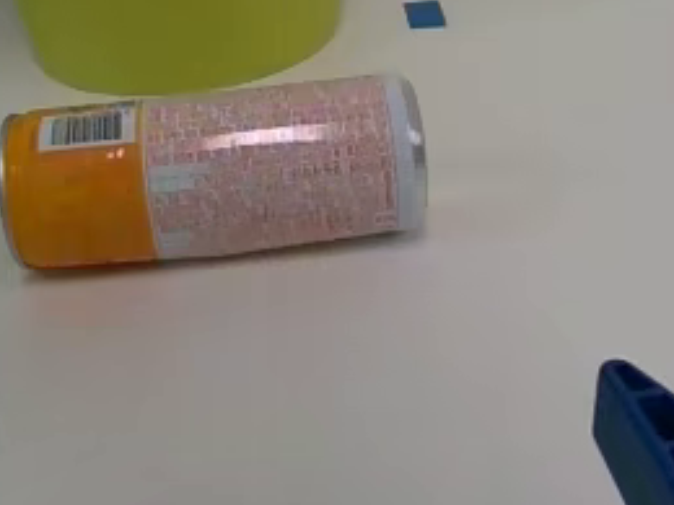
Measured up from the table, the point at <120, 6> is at 43 mm.
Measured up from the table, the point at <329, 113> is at 49 mm.
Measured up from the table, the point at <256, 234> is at 15 mm.
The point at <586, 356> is 0 mm above the table.
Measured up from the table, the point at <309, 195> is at 28 mm.
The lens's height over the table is 192 mm.
